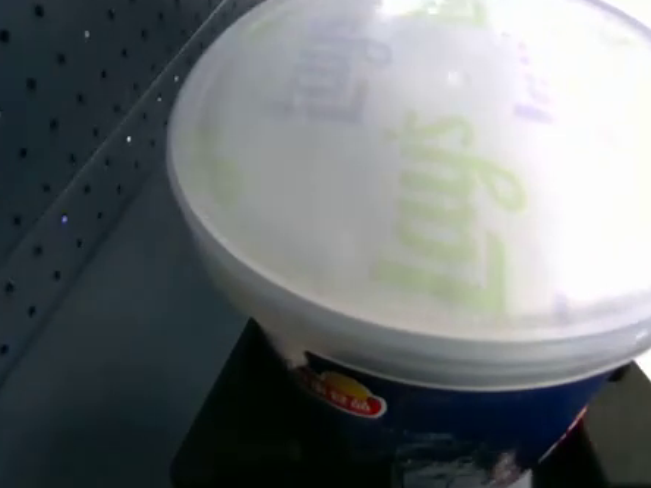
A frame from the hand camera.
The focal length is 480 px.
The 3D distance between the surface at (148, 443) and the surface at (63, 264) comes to 11.9 centimeters.
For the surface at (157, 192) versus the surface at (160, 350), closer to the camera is the surface at (160, 350).
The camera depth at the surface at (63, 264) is 29.8 centimeters.
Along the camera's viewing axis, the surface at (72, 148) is 29.1 centimeters out.
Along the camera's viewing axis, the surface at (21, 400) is 26.3 centimeters out.
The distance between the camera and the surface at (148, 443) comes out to 24.9 centimeters.
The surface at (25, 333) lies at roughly 27.6 centimeters from the camera.
